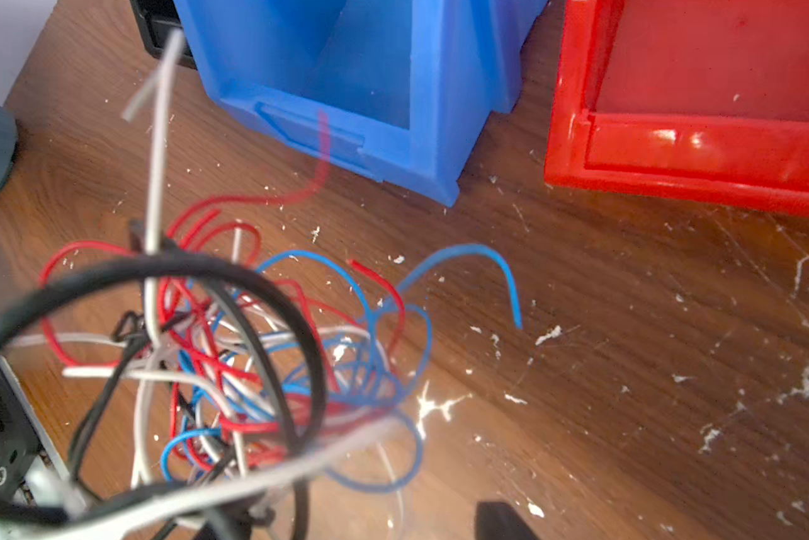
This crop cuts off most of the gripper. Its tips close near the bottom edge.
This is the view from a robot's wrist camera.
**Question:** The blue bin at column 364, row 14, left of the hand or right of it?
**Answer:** right

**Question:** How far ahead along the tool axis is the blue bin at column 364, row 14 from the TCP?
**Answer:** 27.3 centimetres

